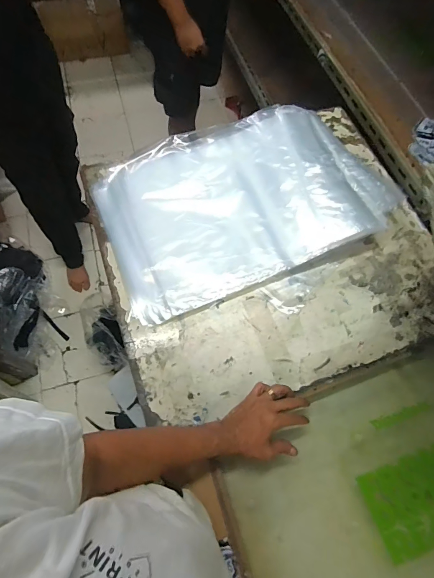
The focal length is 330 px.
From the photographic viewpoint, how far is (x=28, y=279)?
1396 mm

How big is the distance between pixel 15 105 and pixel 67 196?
348mm

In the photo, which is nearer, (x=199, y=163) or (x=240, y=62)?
(x=199, y=163)

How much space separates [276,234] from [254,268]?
0.306ft

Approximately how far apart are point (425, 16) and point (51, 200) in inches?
54.92

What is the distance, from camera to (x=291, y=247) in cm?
67.1

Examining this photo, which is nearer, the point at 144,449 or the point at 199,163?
the point at 144,449

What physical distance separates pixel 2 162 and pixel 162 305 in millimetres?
936

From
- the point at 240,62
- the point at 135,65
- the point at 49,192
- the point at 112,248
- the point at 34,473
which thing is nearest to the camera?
the point at 34,473

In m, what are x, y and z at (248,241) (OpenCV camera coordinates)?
(0.067, -0.101, 0.686)

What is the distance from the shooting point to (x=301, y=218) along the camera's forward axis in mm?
682

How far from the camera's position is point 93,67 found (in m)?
2.005

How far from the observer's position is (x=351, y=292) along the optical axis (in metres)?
0.669

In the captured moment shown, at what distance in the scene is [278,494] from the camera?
0.564m

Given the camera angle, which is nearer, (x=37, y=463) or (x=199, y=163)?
(x=37, y=463)

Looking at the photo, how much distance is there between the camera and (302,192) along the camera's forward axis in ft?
2.265

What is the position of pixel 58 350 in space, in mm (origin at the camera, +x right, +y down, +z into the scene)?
(-660, 255, 1352)

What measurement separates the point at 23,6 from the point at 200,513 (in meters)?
1.310

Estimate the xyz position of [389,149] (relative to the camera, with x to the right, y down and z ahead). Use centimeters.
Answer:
(42.7, -34.6, 80.6)

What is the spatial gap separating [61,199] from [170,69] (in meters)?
0.643

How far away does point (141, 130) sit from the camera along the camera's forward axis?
1839 mm

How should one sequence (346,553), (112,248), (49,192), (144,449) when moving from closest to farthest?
(144,449) < (346,553) < (112,248) < (49,192)

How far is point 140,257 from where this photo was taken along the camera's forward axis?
67.6 centimetres
